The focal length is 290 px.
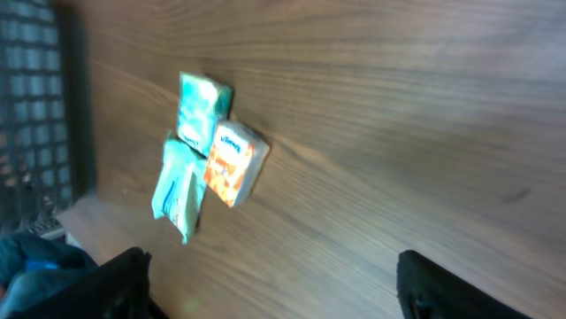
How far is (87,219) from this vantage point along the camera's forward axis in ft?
1.920

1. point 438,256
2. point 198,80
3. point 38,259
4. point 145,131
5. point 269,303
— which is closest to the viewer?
point 438,256

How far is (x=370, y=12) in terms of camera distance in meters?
0.208

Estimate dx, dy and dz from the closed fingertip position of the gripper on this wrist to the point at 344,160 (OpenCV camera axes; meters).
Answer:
(0.054, -0.033, 0.146)

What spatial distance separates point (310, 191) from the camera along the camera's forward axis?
26.5 centimetres

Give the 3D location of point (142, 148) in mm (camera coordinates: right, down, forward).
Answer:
(-199, -14, 413)

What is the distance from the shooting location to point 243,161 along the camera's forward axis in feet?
0.874

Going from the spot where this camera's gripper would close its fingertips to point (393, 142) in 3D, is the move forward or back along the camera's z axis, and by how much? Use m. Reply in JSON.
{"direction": "forward", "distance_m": 0.121}

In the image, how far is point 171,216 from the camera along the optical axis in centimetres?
35.0

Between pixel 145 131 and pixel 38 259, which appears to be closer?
pixel 145 131

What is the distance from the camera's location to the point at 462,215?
19.8 cm

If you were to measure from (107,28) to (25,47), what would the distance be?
107 mm

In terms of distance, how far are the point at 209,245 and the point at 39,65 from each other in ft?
1.156

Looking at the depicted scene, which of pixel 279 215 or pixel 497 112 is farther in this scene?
pixel 279 215

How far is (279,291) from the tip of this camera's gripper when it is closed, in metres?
0.243

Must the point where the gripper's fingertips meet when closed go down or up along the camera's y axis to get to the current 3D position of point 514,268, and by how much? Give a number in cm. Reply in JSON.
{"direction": "down", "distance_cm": 3.7}

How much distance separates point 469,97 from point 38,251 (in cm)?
198.4

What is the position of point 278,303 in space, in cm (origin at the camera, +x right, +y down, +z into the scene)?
(-0.2, 16.0, 31.6)

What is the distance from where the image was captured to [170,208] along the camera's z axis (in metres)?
0.350

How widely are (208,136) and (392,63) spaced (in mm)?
183

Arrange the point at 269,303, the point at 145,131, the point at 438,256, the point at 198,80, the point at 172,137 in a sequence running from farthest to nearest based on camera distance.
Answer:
the point at 145,131 → the point at 172,137 → the point at 269,303 → the point at 198,80 → the point at 438,256

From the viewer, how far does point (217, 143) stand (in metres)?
0.278

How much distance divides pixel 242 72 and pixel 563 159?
24.9 centimetres

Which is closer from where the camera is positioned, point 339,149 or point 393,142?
point 393,142

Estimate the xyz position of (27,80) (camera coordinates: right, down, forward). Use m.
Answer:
(-0.354, -0.109, 0.398)

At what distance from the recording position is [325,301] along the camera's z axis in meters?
0.279

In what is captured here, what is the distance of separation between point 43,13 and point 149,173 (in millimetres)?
263
